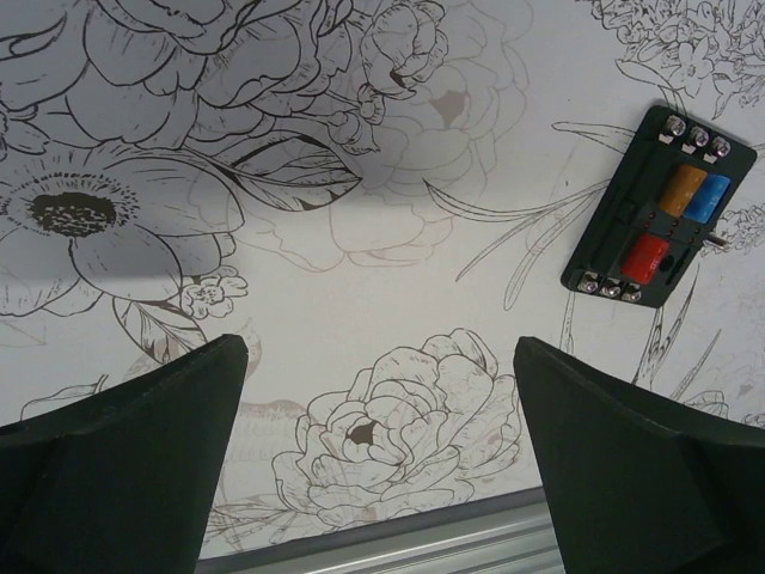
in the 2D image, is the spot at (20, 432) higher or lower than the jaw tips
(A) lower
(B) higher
A
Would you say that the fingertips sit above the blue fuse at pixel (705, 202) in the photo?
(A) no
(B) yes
A
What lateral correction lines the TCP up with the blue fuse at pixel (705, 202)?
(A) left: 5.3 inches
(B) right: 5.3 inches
B
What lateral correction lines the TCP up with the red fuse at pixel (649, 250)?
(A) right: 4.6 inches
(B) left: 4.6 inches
A
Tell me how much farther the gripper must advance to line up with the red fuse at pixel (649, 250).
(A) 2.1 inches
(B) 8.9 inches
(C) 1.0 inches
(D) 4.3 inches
A
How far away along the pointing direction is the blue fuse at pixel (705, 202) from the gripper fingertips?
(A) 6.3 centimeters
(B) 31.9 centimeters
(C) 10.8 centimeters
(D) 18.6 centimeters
A
